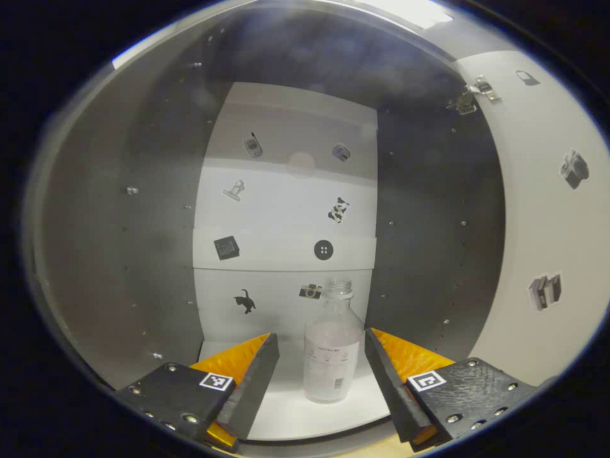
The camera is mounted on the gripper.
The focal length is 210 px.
z offset pixel (203, 212) from pixel (467, 266) (cm): 12.4
pixel (232, 201) depth value (cm): 34.4
camera depth of pixel (433, 299) (cm): 25.5
